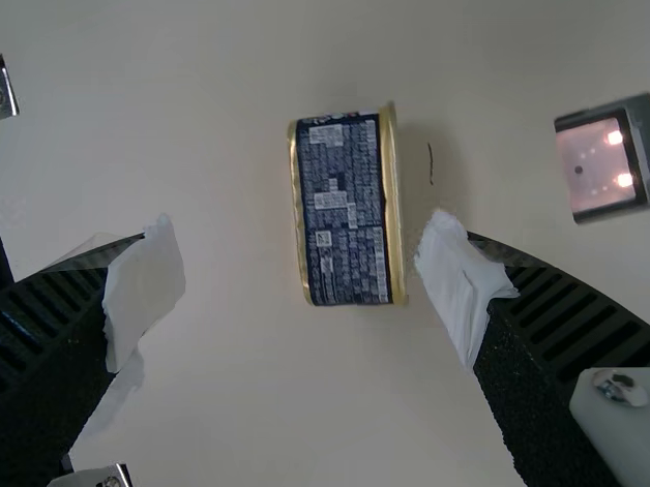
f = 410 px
<question>Can you tell how far the surface at (123,52) is from the camera? Reply in plain English.</question>
<answer>Depth: 24.6 centimeters.</answer>
<question>checking depth order, the surface at (480,195) or the surface at (38,231) nearer the camera? Reply in plain English.</question>
<answer>I'd say the surface at (480,195).</answer>
<question>does the surface at (450,412) sit closer to the lens than the surface at (320,173) does
Return a boolean.</question>
<answer>False</answer>
